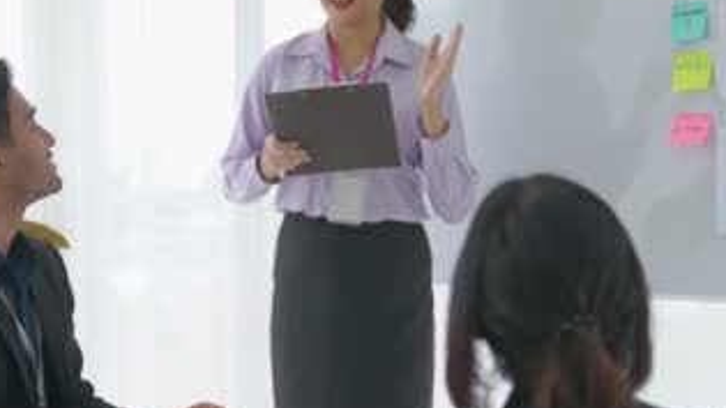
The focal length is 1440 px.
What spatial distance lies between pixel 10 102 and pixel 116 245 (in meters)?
2.08

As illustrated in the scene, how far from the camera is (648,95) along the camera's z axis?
129 inches

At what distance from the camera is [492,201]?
136 centimetres

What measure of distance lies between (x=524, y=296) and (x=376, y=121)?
181 cm

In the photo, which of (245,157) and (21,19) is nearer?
(245,157)

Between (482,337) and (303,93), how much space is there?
1.79 meters

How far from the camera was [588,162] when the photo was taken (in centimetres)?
338

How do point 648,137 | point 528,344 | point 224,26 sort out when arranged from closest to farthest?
point 528,344 → point 648,137 → point 224,26

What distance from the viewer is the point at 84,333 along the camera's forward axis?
4.62 metres

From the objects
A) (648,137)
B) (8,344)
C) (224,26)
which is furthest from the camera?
(224,26)

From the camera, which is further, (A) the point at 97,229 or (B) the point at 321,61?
(A) the point at 97,229

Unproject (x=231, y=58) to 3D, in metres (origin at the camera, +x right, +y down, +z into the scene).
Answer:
(-0.39, -0.43, 4.27)

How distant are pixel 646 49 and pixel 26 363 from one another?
5.40 ft

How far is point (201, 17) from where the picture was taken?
14.2ft

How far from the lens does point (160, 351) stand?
14.6 feet

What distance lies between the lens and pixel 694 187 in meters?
3.22

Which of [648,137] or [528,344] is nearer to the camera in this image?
[528,344]

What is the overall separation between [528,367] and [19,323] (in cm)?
124

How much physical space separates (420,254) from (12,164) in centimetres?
118

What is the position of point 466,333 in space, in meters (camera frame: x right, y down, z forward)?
(0.10, 0.12, 1.35)

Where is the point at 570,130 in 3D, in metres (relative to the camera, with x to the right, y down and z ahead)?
(0.48, -0.17, 3.40)

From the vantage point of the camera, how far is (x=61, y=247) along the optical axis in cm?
430

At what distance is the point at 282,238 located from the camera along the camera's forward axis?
11.3ft
